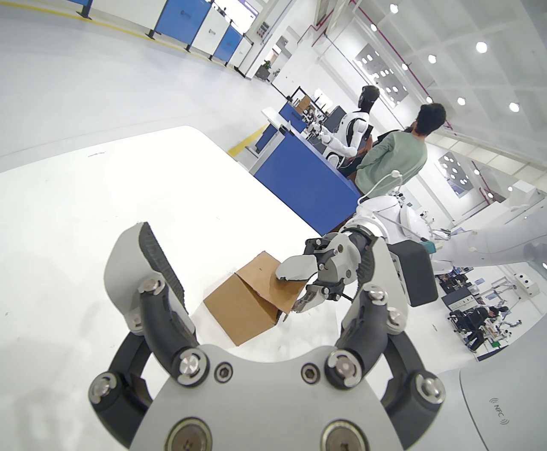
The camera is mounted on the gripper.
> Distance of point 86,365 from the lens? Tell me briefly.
0.17 meters.
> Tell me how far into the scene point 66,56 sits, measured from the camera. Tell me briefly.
Somewhere near 1.52 meters.
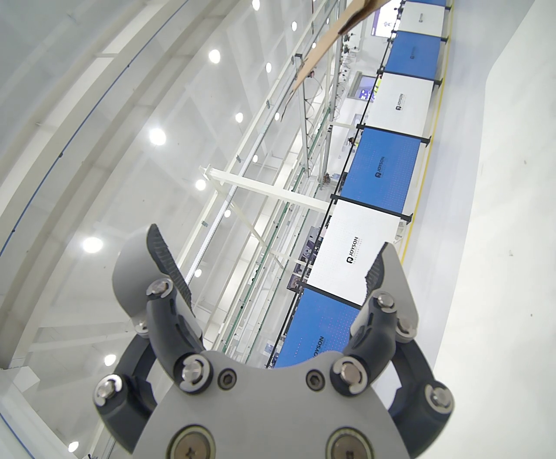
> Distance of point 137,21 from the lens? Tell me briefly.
3.45 meters.
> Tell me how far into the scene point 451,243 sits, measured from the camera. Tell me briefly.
Somewhere near 1.67 meters.
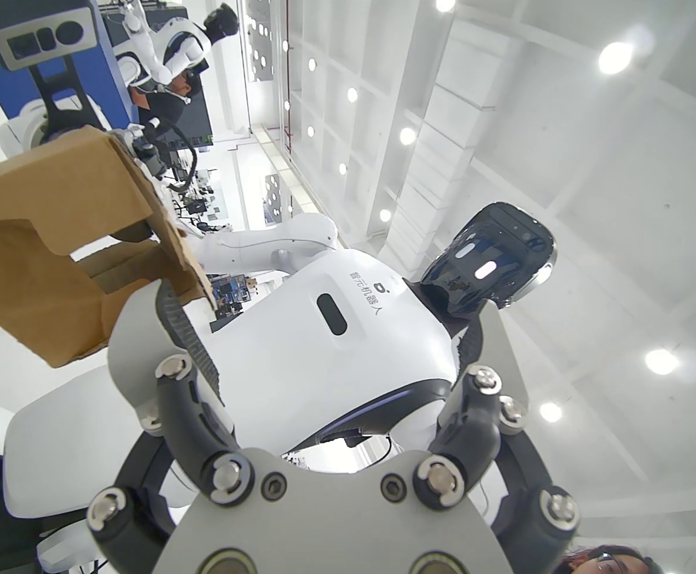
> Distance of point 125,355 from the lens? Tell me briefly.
0.08 meters.
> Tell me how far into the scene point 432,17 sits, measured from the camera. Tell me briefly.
Somewhere near 3.89 meters.
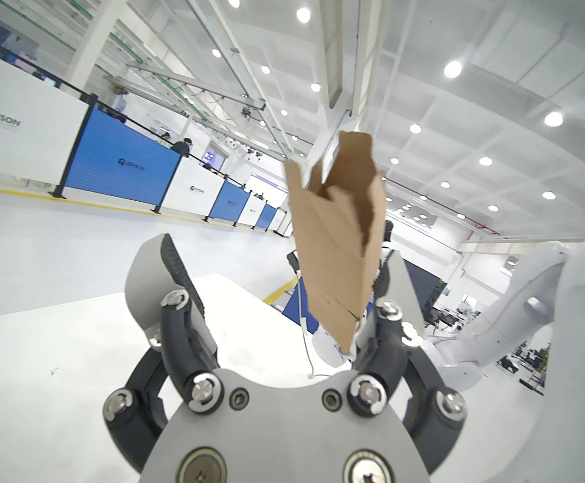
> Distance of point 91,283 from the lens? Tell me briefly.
1.41 meters.
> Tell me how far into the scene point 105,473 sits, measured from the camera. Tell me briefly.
Somewhere near 0.21 meters.
